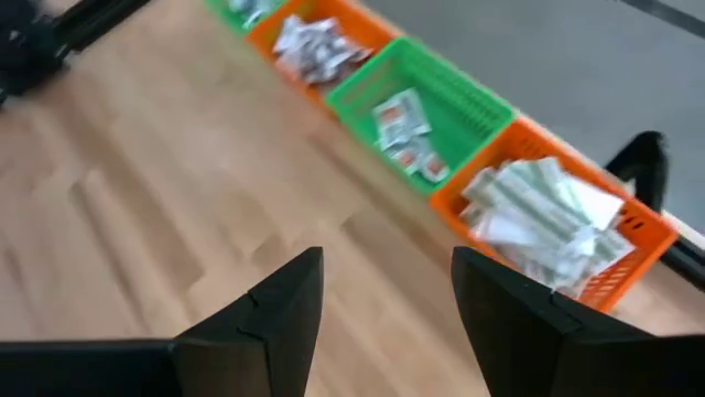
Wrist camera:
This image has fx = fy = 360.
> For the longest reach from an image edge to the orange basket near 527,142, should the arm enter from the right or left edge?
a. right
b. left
b. left
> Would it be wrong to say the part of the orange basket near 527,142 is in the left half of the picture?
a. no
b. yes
b. yes
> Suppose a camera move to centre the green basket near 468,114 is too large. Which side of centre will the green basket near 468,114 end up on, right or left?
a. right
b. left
b. left
